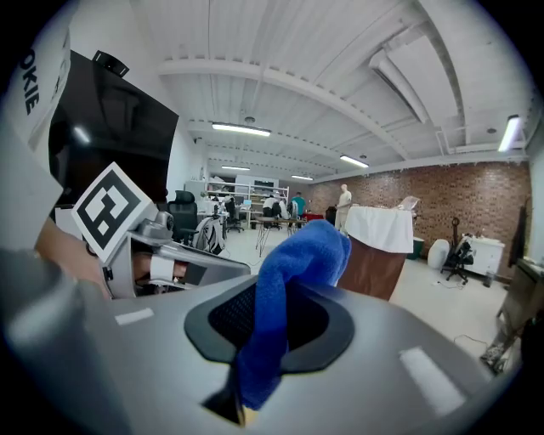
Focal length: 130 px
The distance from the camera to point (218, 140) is 3.43 m.
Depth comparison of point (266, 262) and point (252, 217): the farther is point (252, 217).
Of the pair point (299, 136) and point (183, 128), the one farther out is point (299, 136).
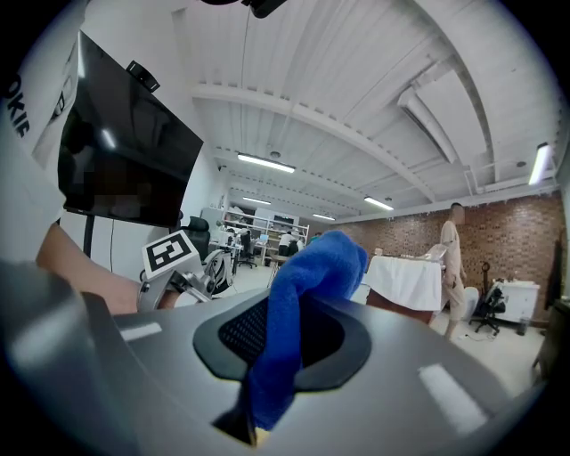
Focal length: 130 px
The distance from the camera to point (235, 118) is 1.91 m.
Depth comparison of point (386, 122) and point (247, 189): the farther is point (247, 189).
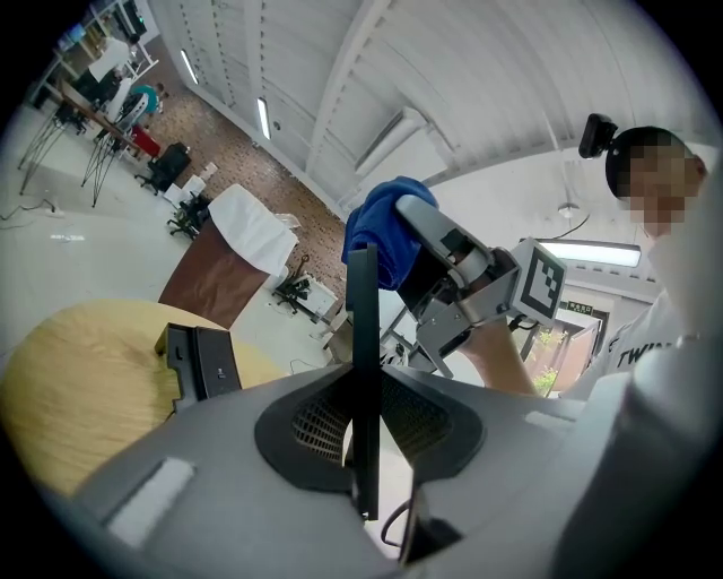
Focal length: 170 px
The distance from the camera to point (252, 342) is 1.70 m.
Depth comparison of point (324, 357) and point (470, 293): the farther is point (324, 357).
